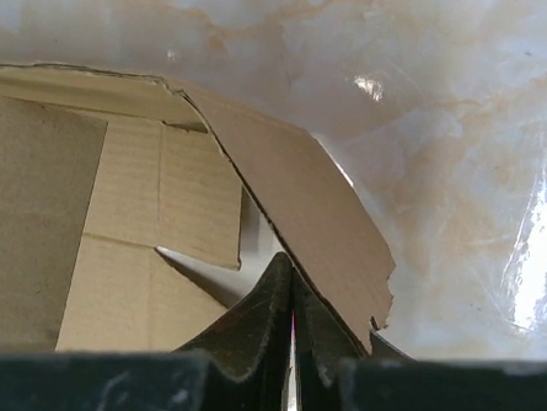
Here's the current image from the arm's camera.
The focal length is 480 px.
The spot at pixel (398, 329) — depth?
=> 0.162 m from the camera.
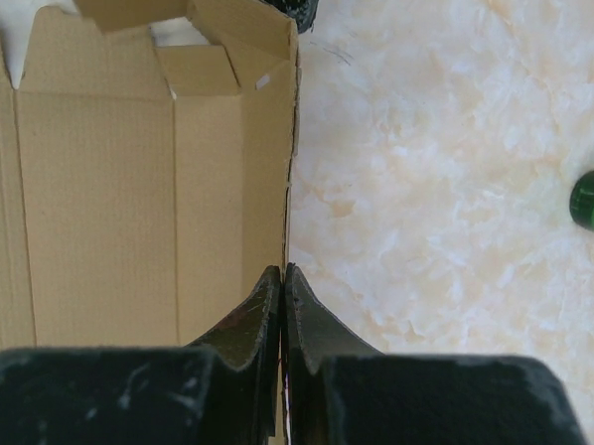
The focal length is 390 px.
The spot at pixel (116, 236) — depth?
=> 0.251 m from the camera.
